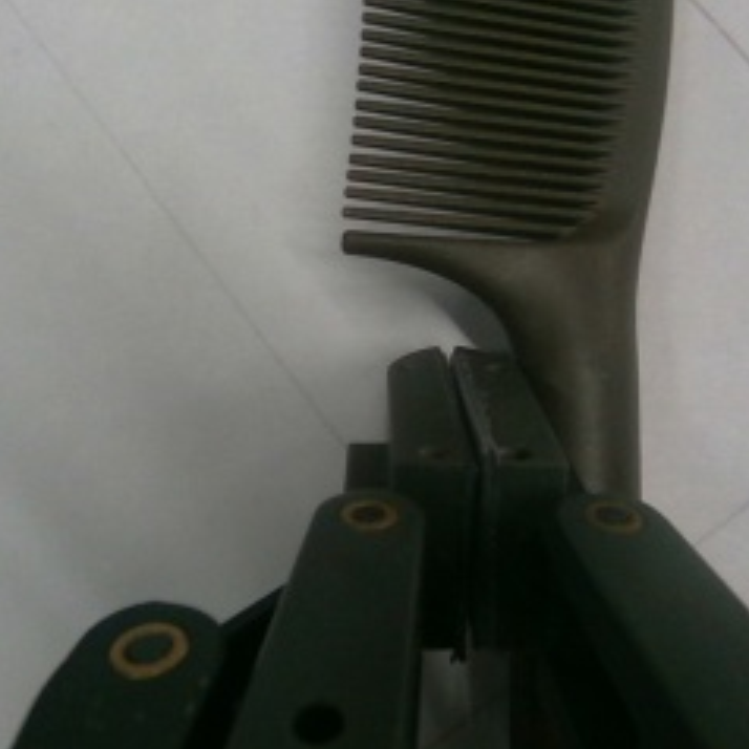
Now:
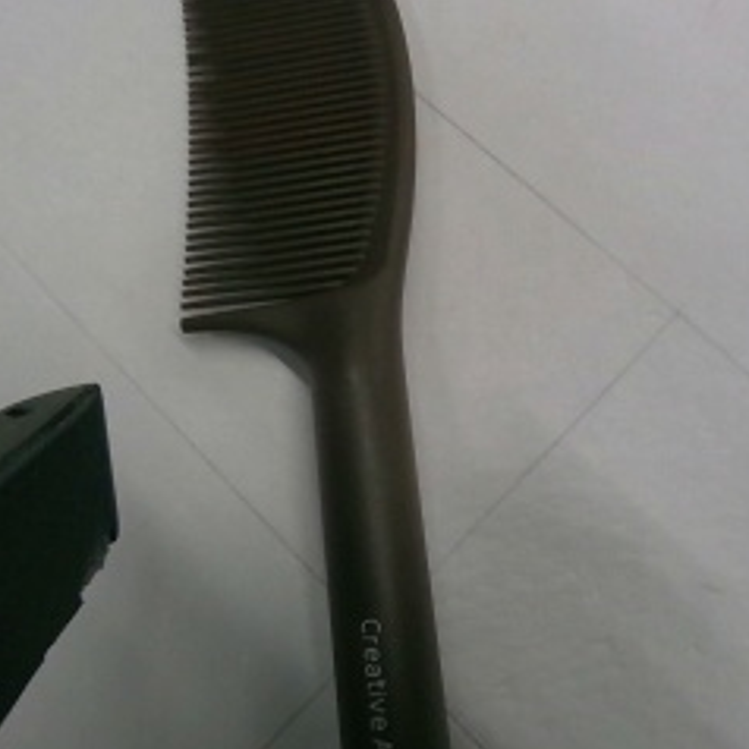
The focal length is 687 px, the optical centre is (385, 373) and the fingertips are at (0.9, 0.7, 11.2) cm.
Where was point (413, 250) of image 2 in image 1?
[653, 200]
